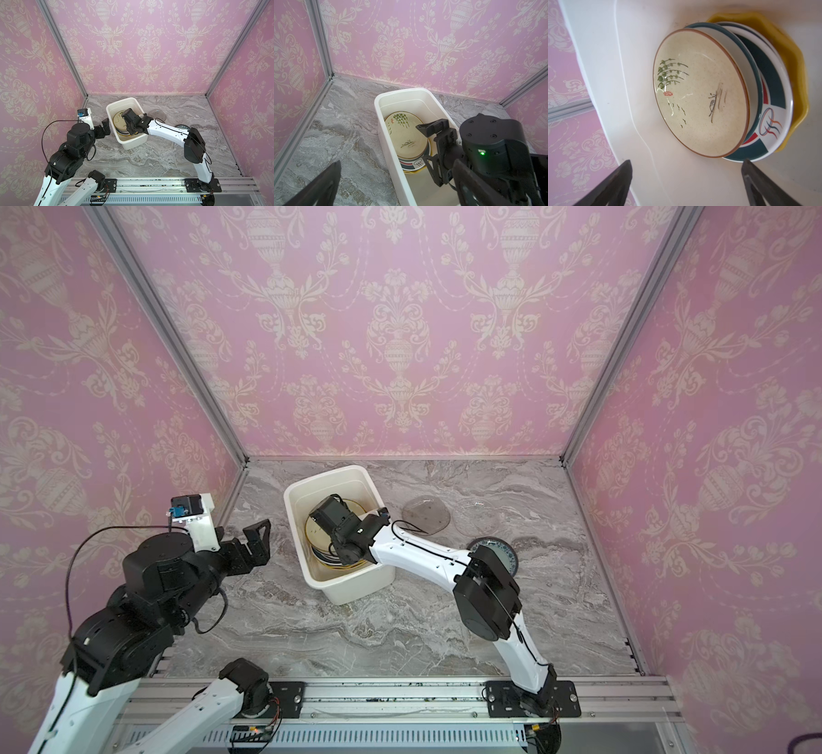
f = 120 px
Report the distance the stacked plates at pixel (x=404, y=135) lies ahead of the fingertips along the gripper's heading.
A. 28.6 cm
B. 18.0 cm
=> A.
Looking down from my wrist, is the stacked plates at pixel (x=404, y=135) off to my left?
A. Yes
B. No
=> B.
